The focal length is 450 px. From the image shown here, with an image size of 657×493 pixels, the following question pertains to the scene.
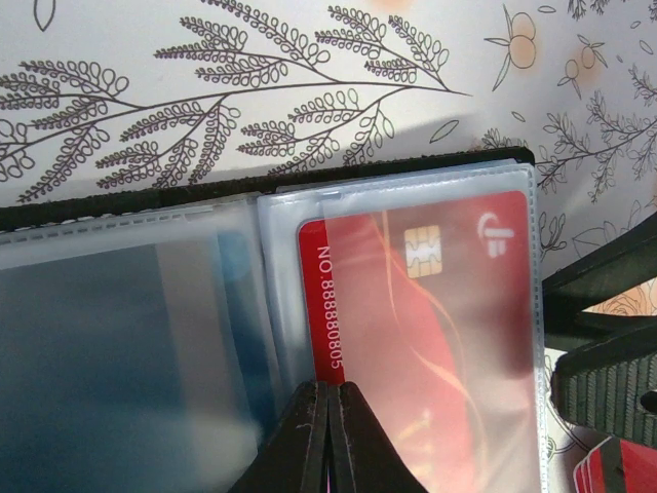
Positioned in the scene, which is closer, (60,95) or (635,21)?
(60,95)

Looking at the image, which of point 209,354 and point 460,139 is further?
point 460,139

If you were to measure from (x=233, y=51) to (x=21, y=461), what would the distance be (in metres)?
0.080

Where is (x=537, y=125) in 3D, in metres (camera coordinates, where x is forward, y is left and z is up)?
(0.130, -0.061, 0.035)

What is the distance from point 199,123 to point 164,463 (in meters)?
0.063

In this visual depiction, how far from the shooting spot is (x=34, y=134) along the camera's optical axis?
0.235 feet

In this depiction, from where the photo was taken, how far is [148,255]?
7.7 cm

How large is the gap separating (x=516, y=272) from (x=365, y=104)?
5.2 cm

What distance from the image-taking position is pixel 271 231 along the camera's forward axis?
0.086 metres

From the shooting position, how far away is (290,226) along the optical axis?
0.286 feet

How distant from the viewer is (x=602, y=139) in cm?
14.5

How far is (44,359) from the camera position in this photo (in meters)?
0.070

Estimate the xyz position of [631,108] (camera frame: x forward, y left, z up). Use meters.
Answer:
(0.152, -0.104, 0.047)

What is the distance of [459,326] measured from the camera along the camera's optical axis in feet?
0.332

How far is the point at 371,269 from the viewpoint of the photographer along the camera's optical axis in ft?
0.306

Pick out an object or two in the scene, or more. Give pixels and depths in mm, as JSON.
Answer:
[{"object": "red credit card", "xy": [428, 309], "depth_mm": 98}]

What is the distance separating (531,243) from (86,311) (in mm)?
93

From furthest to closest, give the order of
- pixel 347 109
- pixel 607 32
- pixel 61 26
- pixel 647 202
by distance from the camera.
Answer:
pixel 647 202, pixel 607 32, pixel 347 109, pixel 61 26
